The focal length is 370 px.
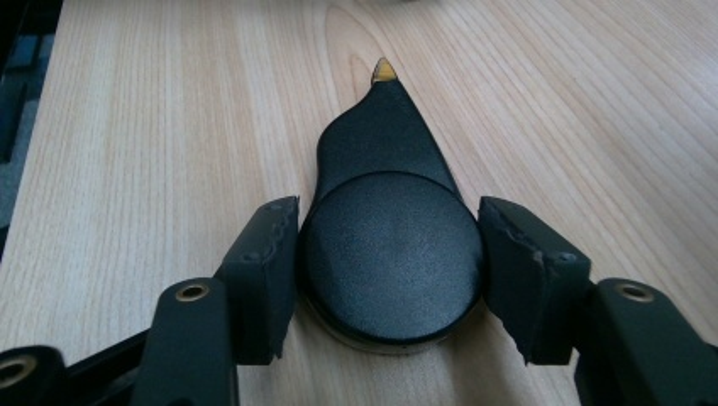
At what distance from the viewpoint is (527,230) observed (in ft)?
0.246

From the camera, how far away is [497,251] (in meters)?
0.081

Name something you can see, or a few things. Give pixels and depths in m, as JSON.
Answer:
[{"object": "black tape dispenser", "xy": [388, 246], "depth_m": 0.082}]

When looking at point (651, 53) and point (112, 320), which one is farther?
point (651, 53)

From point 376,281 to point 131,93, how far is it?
0.132 m

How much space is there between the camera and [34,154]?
0.429 ft

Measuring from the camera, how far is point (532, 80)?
0.491 ft

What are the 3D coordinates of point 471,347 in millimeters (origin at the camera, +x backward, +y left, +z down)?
(-96, -30, 38)

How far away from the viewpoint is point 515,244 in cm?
7.4

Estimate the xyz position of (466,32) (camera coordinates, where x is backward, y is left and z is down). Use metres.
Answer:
(-0.166, -0.050, -0.078)

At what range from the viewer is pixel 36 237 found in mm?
114

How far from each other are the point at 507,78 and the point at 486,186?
5.6 cm

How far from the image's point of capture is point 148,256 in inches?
4.35

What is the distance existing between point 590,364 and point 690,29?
0.184m

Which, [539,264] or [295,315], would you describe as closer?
[539,264]

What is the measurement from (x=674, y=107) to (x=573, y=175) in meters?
0.059

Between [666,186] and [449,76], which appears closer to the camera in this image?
[666,186]

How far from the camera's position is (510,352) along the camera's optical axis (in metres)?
0.096
